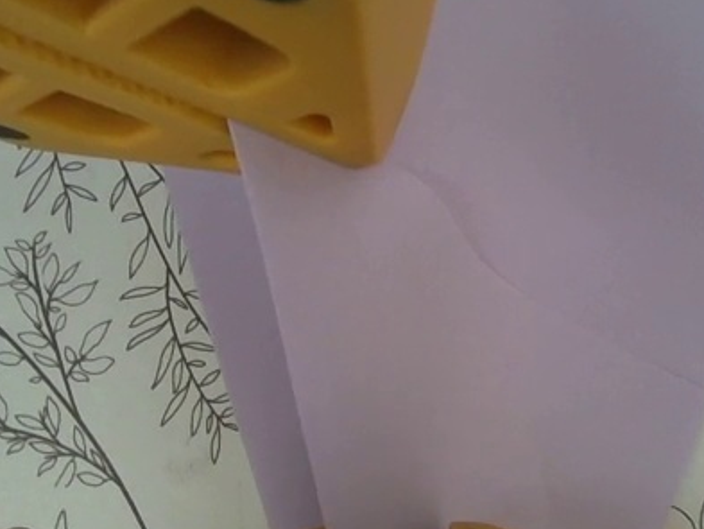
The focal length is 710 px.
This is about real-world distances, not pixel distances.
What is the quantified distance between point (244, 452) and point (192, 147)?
0.173ft

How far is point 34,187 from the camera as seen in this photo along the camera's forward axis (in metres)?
0.12

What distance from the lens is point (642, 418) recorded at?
0.11m

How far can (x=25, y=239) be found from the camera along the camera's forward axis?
0.392 feet

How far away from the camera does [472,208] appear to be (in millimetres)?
112

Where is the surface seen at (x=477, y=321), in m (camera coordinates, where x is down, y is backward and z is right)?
(0.009, -0.106, 0.019)

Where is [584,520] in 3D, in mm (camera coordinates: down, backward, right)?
(38, -102, 35)

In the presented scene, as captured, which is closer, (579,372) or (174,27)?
(174,27)

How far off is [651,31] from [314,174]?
2.92 inches

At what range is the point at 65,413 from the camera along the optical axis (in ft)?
0.37

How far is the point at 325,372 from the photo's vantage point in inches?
3.37

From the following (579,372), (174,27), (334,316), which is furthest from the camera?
(579,372)

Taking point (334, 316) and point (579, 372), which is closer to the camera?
point (334, 316)

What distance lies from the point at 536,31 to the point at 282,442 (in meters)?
0.08

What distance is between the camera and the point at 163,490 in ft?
0.35

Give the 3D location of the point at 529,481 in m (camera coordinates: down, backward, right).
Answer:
(0.032, -0.102, 0.026)

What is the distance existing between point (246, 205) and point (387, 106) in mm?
53

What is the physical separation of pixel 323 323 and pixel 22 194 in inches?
2.59

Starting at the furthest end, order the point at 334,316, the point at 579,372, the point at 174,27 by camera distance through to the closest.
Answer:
the point at 579,372, the point at 334,316, the point at 174,27

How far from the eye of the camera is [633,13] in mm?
120

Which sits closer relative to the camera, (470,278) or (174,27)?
(174,27)

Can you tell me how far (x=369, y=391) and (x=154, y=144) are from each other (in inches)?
1.53

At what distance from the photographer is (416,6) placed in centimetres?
6.4
